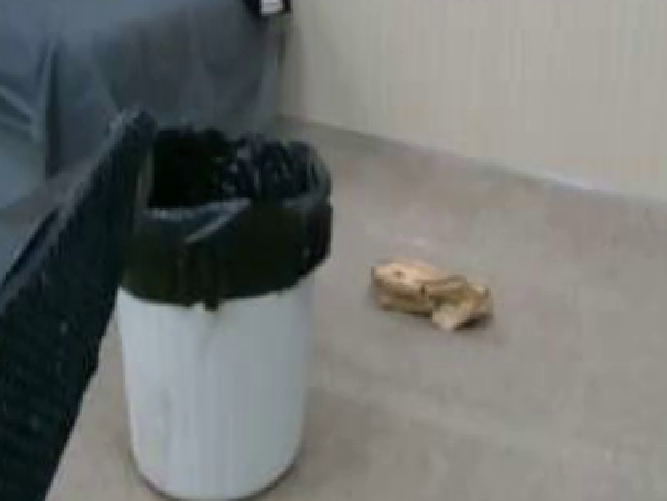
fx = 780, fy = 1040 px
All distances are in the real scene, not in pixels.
Distance between the point at x=269, y=210 and the point at x=479, y=354 please 0.472 metres
Work out how much farther the point at x=261, y=21 lies from the camera than the point at x=269, y=210 does. 0.913 metres
Which has more distance from the camera: the point at x=479, y=354 or the point at x=362, y=45? the point at x=362, y=45
Would you say the point at x=192, y=287 or the point at x=42, y=13 is farther from the camera? the point at x=42, y=13
